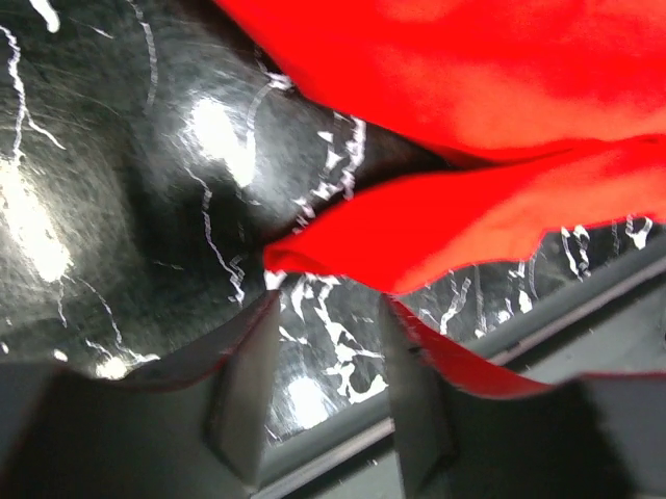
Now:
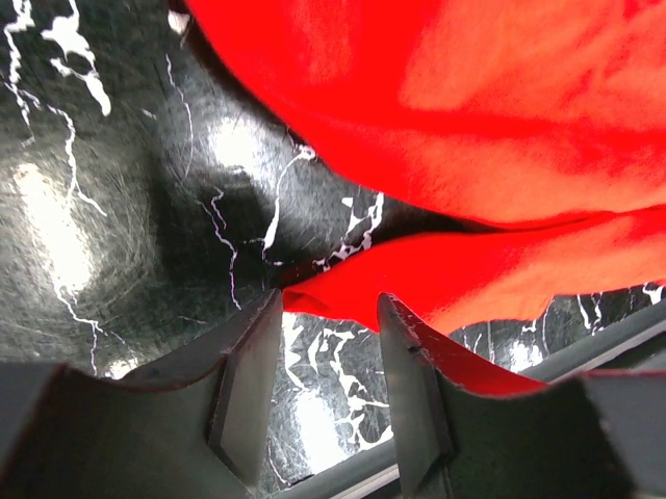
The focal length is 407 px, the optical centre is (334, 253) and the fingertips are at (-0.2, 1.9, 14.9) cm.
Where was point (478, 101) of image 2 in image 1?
[464, 18]
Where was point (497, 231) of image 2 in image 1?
[483, 164]
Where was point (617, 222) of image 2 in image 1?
[606, 154]
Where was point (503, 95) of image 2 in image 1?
[492, 15]
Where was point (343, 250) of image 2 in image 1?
[323, 189]
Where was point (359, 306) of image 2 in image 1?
[348, 260]
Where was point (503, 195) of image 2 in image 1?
[488, 121]
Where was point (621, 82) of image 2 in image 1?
[615, 7]
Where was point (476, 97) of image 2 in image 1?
[460, 13]
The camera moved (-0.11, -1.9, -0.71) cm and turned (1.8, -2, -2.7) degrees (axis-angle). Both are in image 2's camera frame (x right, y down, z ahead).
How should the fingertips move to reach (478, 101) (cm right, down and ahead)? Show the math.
In image 1: (464, 18)
Lens distortion: small
Without the rotation = (464, 18) rotated by (-1.8, 2, 2.7) degrees = (488, 39)
Parallax in y = 39 - 101 = -62 px
Pixels from centre = 39 - 253 = -214 px
Depth = (focal length * move down - pixels from centre * move ahead) / parallax = (407 * (-1.9) - (-214) * (-0.71)) / (-62) = (-773.3 - 151.94) / (-62) = -925.24 / (-62) = 14.9 cm
Right of the camera = (x - centre x) * depth / focal length = (478 - 334) * 14.9 / 407 = 5.3 cm
Down from the camera = (y - centre y) * depth / focal length = (101 - 253) * 14.9 / 407 = -5.6 cm
From the fingertips = (right, down, depth) - fingertips = (5.3, -5.6, 14.9) - (-0.2, 1.9, 14.9) = (5.5, -7.5, 0.0) cm
Between the fingers? no
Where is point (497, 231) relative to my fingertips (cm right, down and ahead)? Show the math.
In image 1: (483, 164)
Lens distortion: small
Without the rotation = (483, 164) rotated by (-1.8, 2, 2.7) degrees = (502, 184)
Parallax in y = 184 - 231 = -47 px
Pixels from centre = 184 - 253 = -69 px
Depth = (focal length * move down - pixels from centre * move ahead) / parallax = (407 * (-1.9) - (-69) * (-0.71)) / (-47) = (-773.3 - 48.99) / (-47) = -822.29 / (-47) = 17.5 cm
Right of the camera = (x - centre x) * depth / focal length = (497 - 334) * 17.5 / 407 = 7.0 cm
Down from the camera = (y - centre y) * depth / focal length = (231 - 253) * 17.5 / 407 = -0.9 cm
From the fingertips = (right, down, depth) - fingertips = (7.0, -0.9, 17.5) - (-0.2, 1.9, 14.9) = (7.2, -2.8, 2.6) cm
Between the fingers? no
